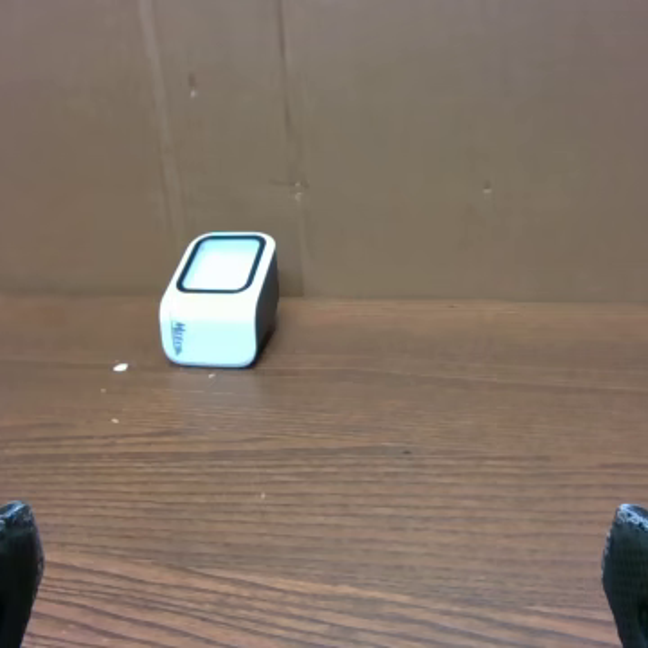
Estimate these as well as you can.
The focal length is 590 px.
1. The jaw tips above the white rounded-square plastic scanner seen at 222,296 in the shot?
no
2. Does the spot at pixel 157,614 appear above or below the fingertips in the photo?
below
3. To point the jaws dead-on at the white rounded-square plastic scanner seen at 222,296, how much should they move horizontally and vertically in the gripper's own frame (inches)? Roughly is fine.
left 3, down 5
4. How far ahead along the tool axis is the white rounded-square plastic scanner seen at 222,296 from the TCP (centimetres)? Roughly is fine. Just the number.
41
